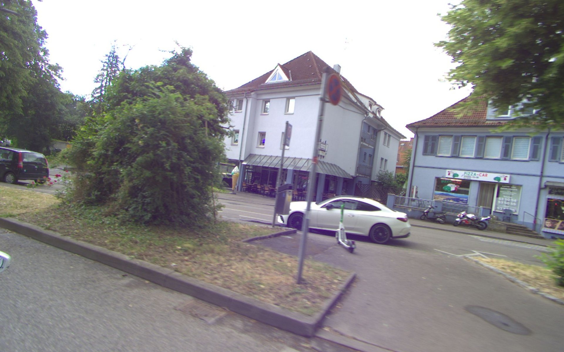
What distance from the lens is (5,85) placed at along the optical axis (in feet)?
83.1

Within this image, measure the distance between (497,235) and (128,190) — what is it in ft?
64.2

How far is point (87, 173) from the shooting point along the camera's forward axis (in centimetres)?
689

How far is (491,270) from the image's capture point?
7049 millimetres

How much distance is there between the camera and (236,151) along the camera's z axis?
1052 inches

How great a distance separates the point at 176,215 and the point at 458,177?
22.9 meters

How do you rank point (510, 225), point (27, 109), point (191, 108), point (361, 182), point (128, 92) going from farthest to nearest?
point (27, 109) > point (361, 182) > point (510, 225) > point (128, 92) > point (191, 108)

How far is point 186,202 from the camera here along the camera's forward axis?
18.9 ft

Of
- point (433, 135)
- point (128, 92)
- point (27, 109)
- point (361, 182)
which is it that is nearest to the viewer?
point (128, 92)

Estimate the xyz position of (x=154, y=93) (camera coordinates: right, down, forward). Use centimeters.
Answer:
(-289, -196, 649)

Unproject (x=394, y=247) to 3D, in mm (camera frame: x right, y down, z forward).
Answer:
(3722, 2051, 9748)

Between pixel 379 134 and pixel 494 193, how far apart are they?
11987 millimetres

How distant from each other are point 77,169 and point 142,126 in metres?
2.74

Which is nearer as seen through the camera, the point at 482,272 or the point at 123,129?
the point at 123,129

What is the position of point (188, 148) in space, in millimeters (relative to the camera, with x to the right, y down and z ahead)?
(-1912, -690, 5849)

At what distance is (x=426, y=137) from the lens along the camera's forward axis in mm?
24162

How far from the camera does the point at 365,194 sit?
28.9m

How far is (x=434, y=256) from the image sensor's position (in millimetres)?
8396

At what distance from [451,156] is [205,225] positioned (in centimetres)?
2232

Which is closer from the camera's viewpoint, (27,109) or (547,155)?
(547,155)

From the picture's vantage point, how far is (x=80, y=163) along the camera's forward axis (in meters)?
7.04

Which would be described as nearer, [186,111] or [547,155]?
[186,111]

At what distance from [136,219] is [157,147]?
1.63 m
